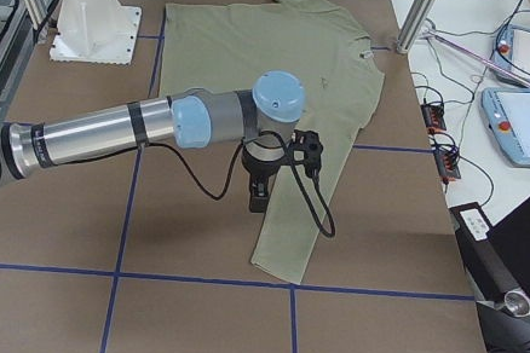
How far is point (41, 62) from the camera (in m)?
1.41
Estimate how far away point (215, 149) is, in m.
1.23
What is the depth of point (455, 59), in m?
1.57
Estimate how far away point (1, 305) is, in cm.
98.1
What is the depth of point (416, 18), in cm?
132.1
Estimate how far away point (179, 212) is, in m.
1.11
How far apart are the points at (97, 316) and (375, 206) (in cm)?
71.5
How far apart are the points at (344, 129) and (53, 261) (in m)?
0.83
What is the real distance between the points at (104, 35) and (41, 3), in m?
0.21
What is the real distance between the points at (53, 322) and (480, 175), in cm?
121.1
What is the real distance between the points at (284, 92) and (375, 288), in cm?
60.4
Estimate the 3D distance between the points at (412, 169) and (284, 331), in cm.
55.6
